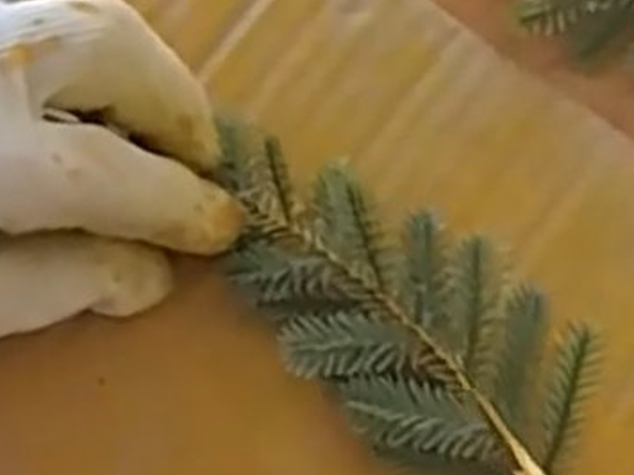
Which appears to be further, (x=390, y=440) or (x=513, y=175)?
(x=513, y=175)

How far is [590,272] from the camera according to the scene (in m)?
0.29

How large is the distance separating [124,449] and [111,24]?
9.3cm

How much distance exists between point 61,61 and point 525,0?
0.12m

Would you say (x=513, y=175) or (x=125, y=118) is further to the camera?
(x=513, y=175)

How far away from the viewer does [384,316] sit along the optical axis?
0.921ft

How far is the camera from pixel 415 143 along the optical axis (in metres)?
0.30

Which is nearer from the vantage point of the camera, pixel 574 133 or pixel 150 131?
pixel 150 131

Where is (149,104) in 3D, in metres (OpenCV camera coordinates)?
(-0.035, -0.028, 0.267)

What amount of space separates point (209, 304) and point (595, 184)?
0.10m

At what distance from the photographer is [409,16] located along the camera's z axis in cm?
31.3

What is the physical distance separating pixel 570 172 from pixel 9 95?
0.441 feet

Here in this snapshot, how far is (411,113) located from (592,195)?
4.8cm

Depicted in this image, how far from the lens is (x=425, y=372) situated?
0.907 ft

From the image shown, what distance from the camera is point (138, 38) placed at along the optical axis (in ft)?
0.84

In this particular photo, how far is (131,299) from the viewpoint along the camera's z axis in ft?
0.91

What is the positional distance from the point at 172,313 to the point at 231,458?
1.42 inches

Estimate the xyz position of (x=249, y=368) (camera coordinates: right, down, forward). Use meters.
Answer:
(-0.015, 0.030, 0.283)

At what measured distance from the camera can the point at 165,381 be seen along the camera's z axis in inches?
11.13

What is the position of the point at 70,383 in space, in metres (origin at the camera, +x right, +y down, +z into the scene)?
(-0.056, 0.033, 0.283)

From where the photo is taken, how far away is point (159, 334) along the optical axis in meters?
0.29
